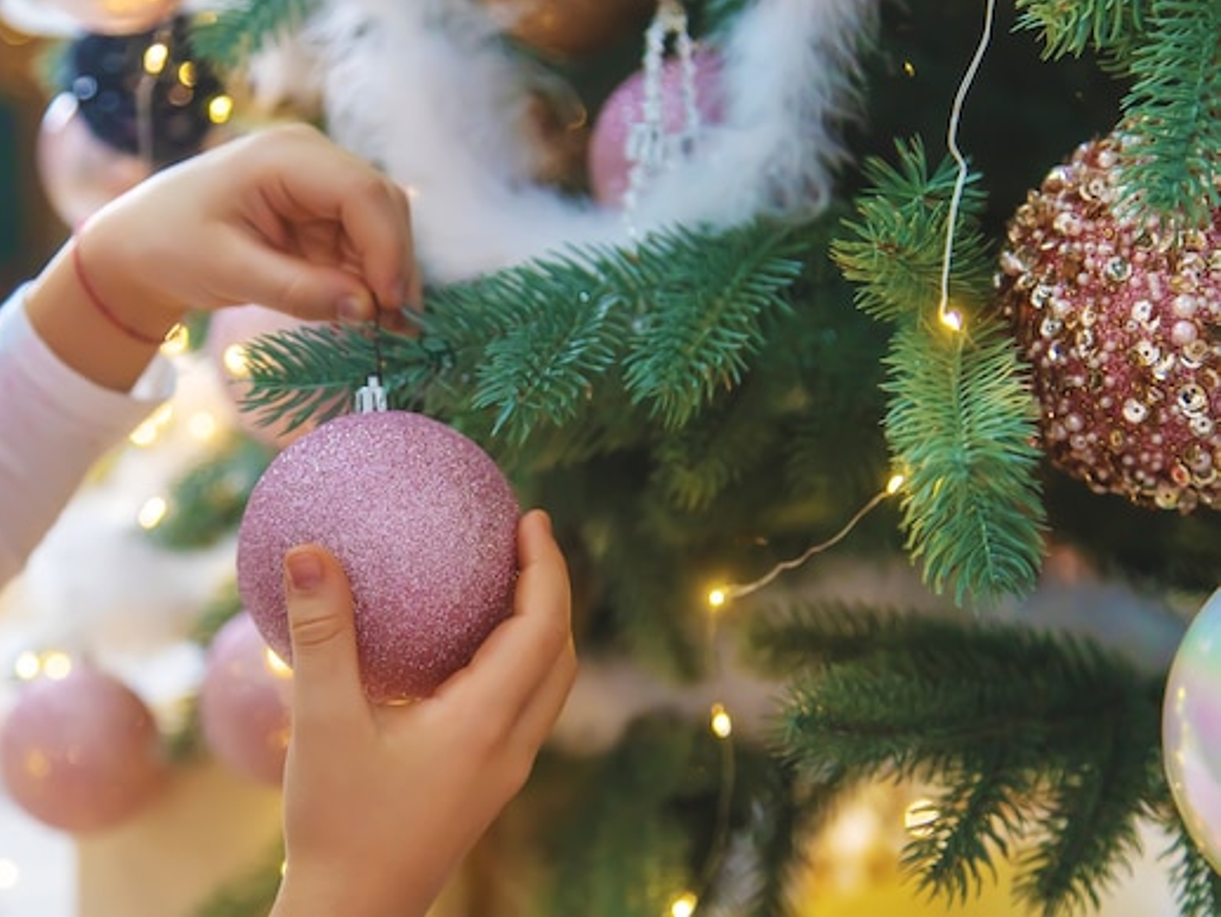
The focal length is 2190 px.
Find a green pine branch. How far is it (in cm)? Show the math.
Location: (559, 340)
Endpoints: (253, 392), (781, 302)
Span in the image = sqrt((781 - 253)^2 + (392 - 302)^2) = 536 px
Physical span: about 15.5 cm
Depth = focal length * physical span / span in the image = 2190 * 15.5 / 536 = 63.3 cm
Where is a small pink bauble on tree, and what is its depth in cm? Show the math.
Location: (390, 543)
Endpoints: (288, 449), (489, 632)
Span in the image = sqrt((489 - 288)^2 + (632 - 449)^2) = 272 px
Physical span: about 6.9 cm
Depth = focal length * physical span / span in the image = 2190 * 6.9 / 272 = 55.6 cm
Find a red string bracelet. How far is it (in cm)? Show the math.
Location: (104, 307)
Endpoints: (69, 243), (152, 345)
Span in the image = sqrt((152 - 69)^2 + (345 - 243)^2) = 132 px
Physical span: about 4.4 cm
Depth = focal length * physical span / span in the image = 2190 * 4.4 / 132 = 73.0 cm
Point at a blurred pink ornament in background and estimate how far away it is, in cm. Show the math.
Location: (246, 703)
Endpoints: (236, 616), (258, 781)
Span in the image = sqrt((258 - 236)^2 + (781 - 616)^2) = 166 px
Physical span: about 6.2 cm
Depth = focal length * physical span / span in the image = 2190 * 6.2 / 166 = 81.8 cm
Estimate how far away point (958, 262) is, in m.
0.576
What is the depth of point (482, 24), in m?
0.763
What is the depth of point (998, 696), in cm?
66.5
